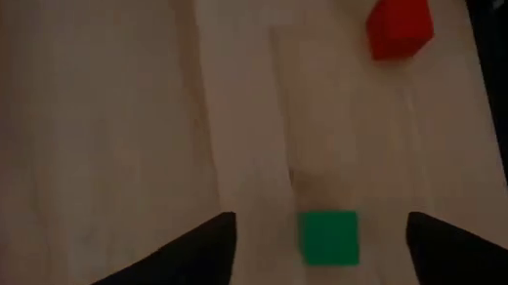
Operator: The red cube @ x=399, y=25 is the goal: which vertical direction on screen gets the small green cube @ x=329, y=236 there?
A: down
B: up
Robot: B: up
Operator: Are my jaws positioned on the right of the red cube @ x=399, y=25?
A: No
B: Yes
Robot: A: No
